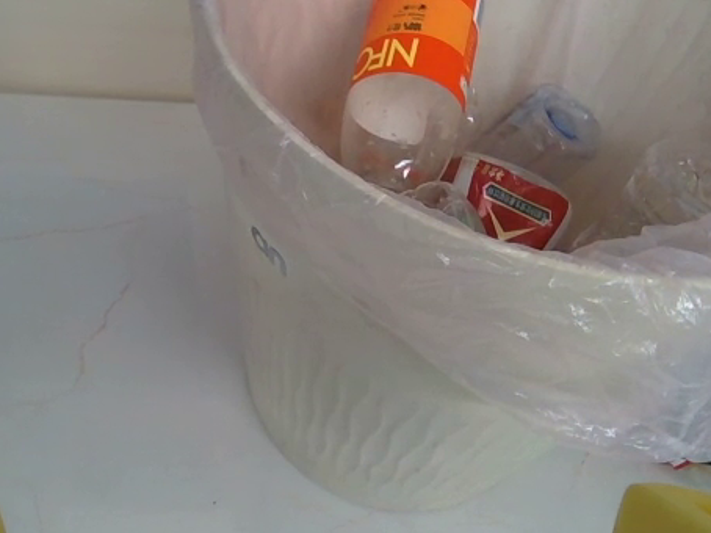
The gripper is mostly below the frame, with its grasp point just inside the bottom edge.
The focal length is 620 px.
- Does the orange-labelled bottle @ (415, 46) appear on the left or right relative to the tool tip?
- right
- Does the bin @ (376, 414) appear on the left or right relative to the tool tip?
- right
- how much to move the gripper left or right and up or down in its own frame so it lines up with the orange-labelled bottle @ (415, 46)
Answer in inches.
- right 2.0 in / up 2.0 in
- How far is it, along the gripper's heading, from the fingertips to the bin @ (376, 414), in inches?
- 5.8 in
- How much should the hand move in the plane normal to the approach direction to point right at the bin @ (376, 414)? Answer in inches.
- right 1.2 in / down 3.7 in
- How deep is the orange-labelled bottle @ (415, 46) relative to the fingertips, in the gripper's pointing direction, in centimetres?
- 23.5 cm
